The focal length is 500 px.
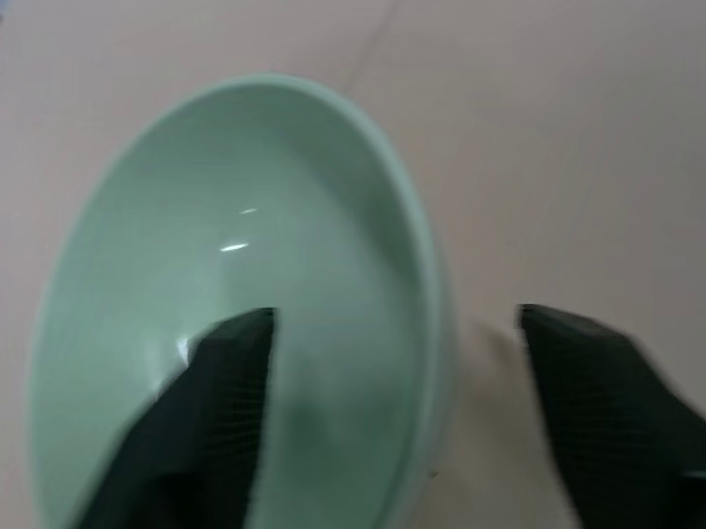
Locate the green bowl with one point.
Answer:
(239, 303)

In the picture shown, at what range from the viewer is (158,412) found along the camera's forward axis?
6.7 cm

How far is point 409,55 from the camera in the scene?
0.588 feet

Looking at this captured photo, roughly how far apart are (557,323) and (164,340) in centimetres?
14.1

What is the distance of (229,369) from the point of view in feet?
0.24

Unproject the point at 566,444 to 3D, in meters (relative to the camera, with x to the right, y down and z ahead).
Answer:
(0.036, 0.030, 0.081)

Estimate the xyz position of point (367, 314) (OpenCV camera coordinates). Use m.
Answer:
(0.004, 0.013, 0.128)

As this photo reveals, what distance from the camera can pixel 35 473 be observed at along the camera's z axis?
156 mm

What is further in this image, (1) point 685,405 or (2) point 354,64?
(2) point 354,64

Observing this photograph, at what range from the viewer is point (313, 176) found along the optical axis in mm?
151

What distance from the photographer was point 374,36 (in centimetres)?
19.2

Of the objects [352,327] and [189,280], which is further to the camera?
[189,280]

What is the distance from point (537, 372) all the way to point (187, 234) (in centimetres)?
12.9

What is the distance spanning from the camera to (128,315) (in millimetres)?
178

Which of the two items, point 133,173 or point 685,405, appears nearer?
point 685,405

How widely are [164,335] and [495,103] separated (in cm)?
13.9

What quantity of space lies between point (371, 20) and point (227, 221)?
9.8 centimetres

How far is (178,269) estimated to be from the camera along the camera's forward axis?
17.9cm
